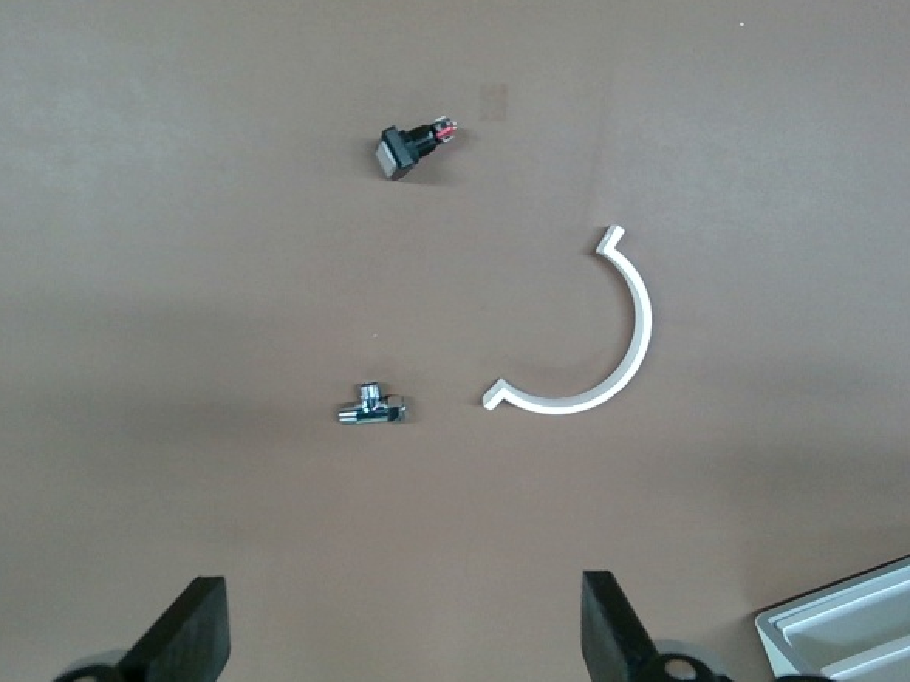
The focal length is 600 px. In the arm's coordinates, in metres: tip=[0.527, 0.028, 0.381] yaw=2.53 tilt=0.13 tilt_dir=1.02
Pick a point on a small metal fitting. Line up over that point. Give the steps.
Small metal fitting: pixel (369, 407)
Going straight down, the gripper lands at: (430, 336)
Offset right in the image ≈ -0.057 m
Offset up in the image ≈ -0.060 m
Image right, in the arm's axes = (cos(yaw), sin(yaw)) = (cos(2.53), sin(2.53)) = (-0.819, 0.574)
Image up, in the arm's axes = (-sin(yaw), cos(yaw)) = (-0.574, -0.819)
Move = offset right * image right + offset up * image up = -0.057 * (-0.819, 0.574) + (-0.060) * (-0.574, -0.819) = (0.081, 0.016) m
Target = tip + move = (0.527, 0.028) + (0.081, 0.016) = (0.608, 0.044) m
Length of the move = sqrt(0.081^2 + 0.016^2) = 0.083 m
Already lined up (within 0.02 m)? 0.083 >= 0.02, so no
